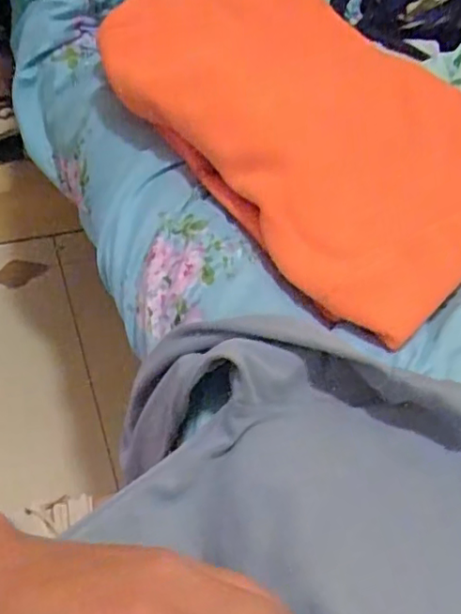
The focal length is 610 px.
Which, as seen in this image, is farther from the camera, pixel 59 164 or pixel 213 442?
pixel 59 164

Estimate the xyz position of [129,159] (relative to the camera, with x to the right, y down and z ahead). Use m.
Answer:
(-0.093, -0.137, 0.574)

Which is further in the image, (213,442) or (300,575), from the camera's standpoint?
(213,442)

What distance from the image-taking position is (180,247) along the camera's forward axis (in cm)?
50.2

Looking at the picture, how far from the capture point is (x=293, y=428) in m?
0.364

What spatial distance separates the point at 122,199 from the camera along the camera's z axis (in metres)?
0.557

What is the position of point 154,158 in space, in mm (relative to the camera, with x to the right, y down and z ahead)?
(-69, -136, 566)

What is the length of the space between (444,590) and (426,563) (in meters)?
0.015

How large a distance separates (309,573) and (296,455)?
0.073 metres

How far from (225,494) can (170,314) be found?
16.0cm

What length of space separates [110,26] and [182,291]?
11.40 inches

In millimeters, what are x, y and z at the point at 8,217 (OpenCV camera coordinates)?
(-403, -163, 1139)

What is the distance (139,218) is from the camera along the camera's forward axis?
1.763 feet

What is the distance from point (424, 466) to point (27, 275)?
0.951 m

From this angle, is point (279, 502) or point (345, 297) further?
point (345, 297)

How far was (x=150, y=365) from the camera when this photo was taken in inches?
17.41

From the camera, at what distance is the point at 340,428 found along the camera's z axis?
36.1 centimetres

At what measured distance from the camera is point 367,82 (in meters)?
0.572

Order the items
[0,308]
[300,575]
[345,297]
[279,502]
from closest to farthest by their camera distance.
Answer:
1. [300,575]
2. [279,502]
3. [345,297]
4. [0,308]

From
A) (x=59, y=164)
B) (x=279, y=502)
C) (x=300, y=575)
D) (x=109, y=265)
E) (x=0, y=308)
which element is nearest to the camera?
(x=300, y=575)

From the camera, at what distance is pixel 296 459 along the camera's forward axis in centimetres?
34.8

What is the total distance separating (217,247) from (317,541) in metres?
0.252

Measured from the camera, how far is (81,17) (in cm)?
72.1
